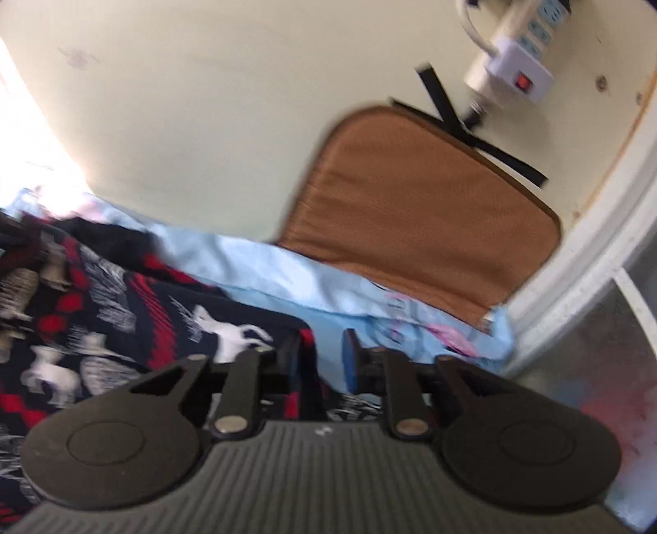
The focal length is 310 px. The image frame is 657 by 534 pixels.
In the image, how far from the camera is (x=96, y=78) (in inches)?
7.91

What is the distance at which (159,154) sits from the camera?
25.9 cm

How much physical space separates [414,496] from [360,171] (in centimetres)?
26.5

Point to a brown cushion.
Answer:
[418, 214]

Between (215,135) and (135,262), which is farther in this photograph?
(135,262)

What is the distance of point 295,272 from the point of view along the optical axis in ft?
1.230

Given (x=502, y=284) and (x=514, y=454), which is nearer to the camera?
(x=514, y=454)

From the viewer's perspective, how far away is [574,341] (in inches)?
12.80

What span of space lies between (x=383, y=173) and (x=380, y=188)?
0.053 feet

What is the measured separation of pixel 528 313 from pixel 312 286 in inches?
12.57

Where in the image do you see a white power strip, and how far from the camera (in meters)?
(513, 61), 0.154 meters

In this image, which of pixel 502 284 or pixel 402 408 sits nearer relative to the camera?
pixel 402 408

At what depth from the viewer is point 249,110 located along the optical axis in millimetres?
235

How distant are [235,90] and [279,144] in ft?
0.219

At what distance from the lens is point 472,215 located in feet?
0.904

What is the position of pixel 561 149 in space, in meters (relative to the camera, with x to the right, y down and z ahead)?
(0.255, -0.130, 0.229)

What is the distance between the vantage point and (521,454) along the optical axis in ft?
0.138

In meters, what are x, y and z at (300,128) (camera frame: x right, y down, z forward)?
(-0.020, -0.126, 0.245)

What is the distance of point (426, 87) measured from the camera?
216mm
